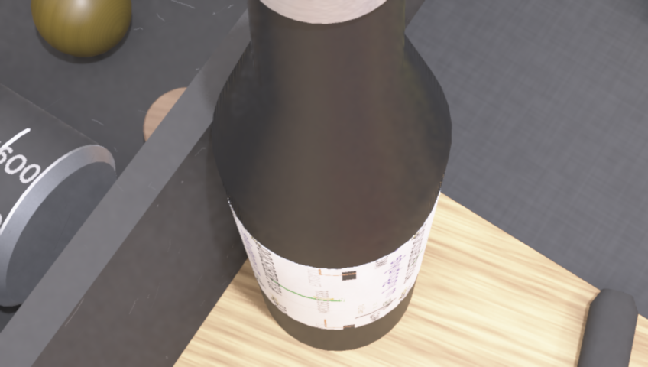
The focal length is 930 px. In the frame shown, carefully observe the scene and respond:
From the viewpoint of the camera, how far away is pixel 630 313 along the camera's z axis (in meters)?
0.339

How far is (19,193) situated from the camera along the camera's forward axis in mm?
301

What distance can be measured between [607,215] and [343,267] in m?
0.164

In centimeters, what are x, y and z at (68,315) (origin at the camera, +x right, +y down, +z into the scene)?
(-6.4, 3.3, 23.5)

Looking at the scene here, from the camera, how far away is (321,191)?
8.15 inches

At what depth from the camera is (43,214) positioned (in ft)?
1.017

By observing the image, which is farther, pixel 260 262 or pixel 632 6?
pixel 632 6

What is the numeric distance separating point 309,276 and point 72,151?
0.109 m

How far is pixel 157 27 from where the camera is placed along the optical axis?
398 millimetres

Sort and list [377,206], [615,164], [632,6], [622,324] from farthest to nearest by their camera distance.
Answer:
[632,6] > [615,164] > [622,324] > [377,206]

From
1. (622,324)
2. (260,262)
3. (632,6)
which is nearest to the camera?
(260,262)

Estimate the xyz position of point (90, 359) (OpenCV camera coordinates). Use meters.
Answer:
(-0.067, 0.050, 0.266)

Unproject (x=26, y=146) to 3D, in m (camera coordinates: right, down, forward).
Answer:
(-0.099, -0.012, 0.311)

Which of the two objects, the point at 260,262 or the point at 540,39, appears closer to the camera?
the point at 260,262

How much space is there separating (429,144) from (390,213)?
0.019 m

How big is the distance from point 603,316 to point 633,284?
0.026 metres

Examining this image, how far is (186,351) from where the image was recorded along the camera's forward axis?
0.352m

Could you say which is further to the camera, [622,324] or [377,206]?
[622,324]

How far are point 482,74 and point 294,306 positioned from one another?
14.7cm

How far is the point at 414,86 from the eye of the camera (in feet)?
0.661

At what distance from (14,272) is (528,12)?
0.234 meters

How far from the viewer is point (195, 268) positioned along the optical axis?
309 mm

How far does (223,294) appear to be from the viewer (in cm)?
35.9
